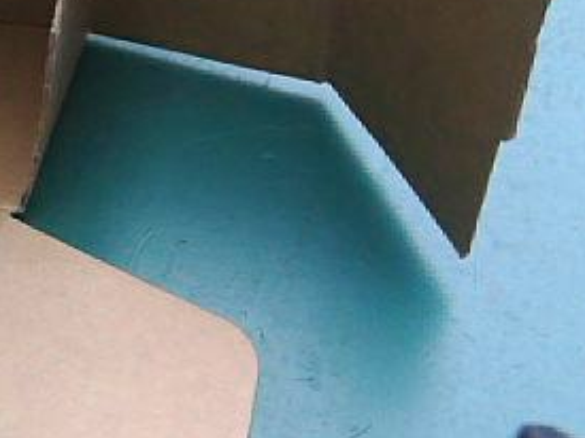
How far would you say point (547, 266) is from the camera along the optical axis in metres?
0.377

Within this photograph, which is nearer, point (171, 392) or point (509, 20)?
point (509, 20)

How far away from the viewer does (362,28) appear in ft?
1.197

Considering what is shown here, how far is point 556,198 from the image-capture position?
394 millimetres

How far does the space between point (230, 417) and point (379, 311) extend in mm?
65

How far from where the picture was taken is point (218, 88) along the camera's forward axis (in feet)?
1.368

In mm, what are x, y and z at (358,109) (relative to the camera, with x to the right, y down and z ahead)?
(24, -41, 396)

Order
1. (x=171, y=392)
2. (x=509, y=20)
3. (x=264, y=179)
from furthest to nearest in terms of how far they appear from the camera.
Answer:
(x=264, y=179) → (x=171, y=392) → (x=509, y=20)

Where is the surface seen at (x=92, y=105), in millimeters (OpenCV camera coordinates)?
(-78, -45, 408)

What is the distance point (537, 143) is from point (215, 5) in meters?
0.131

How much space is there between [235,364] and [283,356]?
1.7 centimetres

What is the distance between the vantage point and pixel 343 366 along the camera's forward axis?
13.67 inches

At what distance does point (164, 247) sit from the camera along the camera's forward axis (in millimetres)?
371

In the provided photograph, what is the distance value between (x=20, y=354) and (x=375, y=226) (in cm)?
13.3

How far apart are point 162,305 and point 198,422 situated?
0.147ft

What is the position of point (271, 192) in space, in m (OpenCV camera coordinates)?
(-0.008, -0.010, 0.389)

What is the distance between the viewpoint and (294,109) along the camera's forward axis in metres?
0.413

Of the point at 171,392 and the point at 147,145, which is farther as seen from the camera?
the point at 147,145

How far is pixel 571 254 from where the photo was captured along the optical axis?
38.0 cm

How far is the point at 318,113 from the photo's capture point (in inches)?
16.23

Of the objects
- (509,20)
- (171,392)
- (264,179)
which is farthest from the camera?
(264,179)

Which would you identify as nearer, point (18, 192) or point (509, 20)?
point (509, 20)
